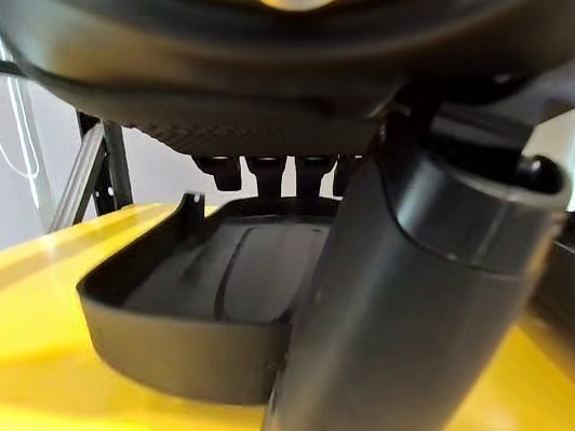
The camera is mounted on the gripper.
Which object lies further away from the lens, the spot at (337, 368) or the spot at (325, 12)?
The spot at (337, 368).
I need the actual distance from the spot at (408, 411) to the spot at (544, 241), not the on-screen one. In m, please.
0.04 m.
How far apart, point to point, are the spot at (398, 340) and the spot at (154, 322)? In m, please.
0.08 m.
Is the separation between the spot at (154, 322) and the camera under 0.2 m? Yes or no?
Yes.
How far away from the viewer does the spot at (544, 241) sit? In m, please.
0.05 m.
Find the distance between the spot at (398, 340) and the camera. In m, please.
0.06 m.
